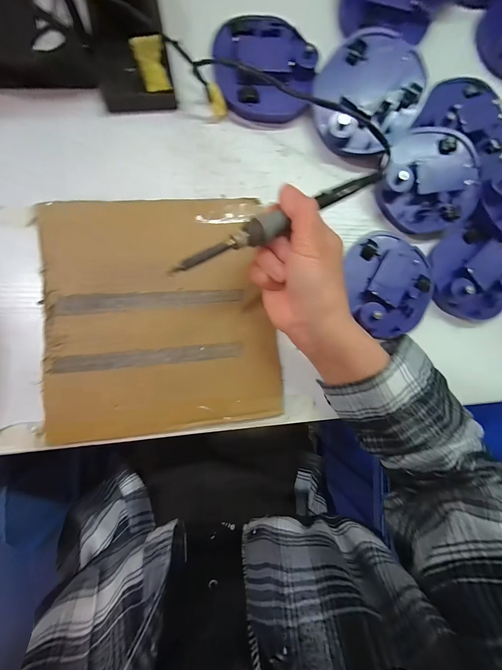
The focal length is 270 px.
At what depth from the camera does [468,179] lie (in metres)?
0.29

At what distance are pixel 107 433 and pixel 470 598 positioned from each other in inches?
11.83

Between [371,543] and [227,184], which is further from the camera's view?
[227,184]

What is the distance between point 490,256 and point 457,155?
0.384 ft

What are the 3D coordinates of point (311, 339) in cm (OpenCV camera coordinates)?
(4.8, 0.4, 21.5)

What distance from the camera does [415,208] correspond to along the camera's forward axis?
300 mm

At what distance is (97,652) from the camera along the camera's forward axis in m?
0.17

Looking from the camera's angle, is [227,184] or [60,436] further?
[227,184]

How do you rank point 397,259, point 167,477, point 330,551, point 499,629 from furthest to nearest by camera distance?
point 167,477, point 397,259, point 330,551, point 499,629

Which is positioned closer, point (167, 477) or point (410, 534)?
point (410, 534)

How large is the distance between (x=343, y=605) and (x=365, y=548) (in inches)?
2.98

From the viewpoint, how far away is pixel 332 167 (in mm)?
299

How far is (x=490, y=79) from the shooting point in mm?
339

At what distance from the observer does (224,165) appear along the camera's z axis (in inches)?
11.34

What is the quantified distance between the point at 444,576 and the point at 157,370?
0.914 ft

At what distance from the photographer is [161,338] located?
0.26m

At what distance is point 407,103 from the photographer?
27.6cm

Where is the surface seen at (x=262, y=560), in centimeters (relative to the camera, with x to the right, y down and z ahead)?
(0.9, 17.6, 21.0)

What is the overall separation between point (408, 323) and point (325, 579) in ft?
0.79

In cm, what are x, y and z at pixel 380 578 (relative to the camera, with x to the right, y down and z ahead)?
(10.3, 19.3, 21.4)

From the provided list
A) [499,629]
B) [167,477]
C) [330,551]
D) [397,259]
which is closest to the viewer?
[499,629]

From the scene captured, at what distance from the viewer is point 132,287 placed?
257 millimetres

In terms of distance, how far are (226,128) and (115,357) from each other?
265 millimetres
